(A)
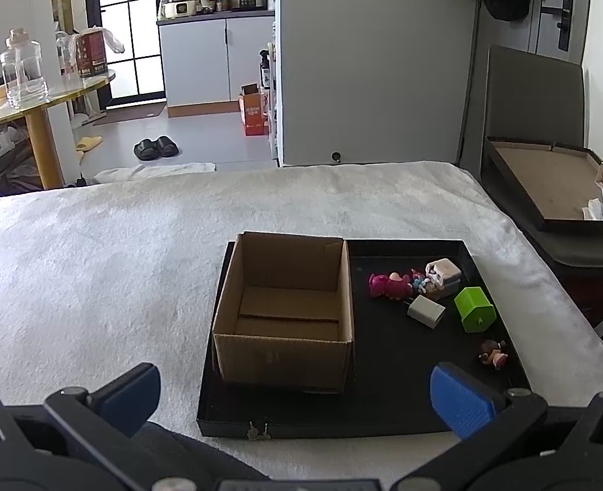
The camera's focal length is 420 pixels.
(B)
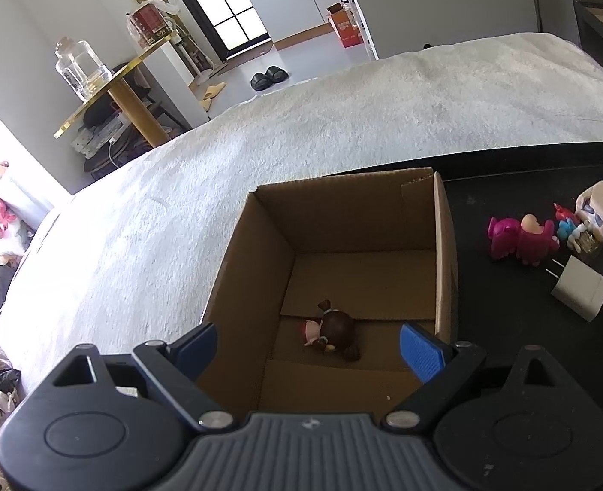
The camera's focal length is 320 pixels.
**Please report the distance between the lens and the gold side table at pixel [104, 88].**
0.665 m

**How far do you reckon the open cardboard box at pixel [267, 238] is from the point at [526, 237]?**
0.219 m

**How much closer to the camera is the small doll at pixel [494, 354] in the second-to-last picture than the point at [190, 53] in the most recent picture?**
2.069 m

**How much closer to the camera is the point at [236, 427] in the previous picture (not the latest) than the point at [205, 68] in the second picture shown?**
2.356 m

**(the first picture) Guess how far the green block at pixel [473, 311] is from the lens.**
0.532 m

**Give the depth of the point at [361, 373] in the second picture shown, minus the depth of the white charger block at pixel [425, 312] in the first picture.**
-0.340 m

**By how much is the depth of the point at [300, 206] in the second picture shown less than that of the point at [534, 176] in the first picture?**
0.665 m

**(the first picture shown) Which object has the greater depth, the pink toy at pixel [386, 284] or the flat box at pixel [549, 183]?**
The flat box

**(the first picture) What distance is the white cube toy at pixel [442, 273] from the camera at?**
0.598 m

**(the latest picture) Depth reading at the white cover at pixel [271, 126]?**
0.555 m

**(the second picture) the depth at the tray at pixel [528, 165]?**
0.260 m

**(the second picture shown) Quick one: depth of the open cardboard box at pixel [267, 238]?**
0.278 m

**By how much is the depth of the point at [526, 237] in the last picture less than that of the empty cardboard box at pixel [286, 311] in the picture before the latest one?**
0.370 m

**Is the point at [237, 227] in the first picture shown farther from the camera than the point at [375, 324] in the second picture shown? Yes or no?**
Yes

